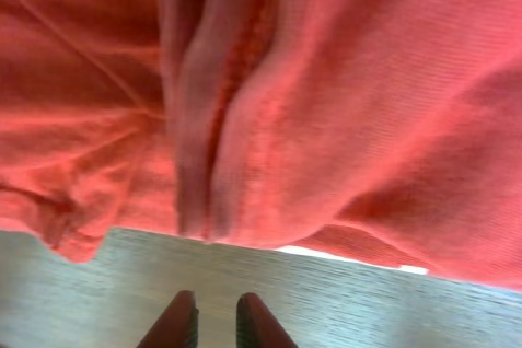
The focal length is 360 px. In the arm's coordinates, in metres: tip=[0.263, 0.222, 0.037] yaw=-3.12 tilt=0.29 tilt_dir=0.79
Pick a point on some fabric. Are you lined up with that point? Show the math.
Fabric: pixel (348, 109)
Where the gripper would land: (234, 233)
Gap right in the image ≈ 0.028 m
Gap up in the image ≈ 0.043 m
Image right, in the arm's axes = (cos(yaw), sin(yaw)) = (cos(-3.12), sin(-3.12)) = (-1.000, -0.022)
Image up, in the arm's axes = (-sin(yaw), cos(yaw)) = (0.022, -1.000)
Move = gap right · image right + gap up · image up = 0.028 · (-1.000, -0.022) + 0.043 · (0.022, -1.000) = (-0.027, -0.044) m
New position = tip + move = (0.263, 0.222) + (-0.027, -0.044) = (0.236, 0.178) m
Distance to move = √((-0.027)² + (-0.044)²) = 0.052 m
Lined up (within 0.02 m)? 0.052 ≥ 0.02, so no
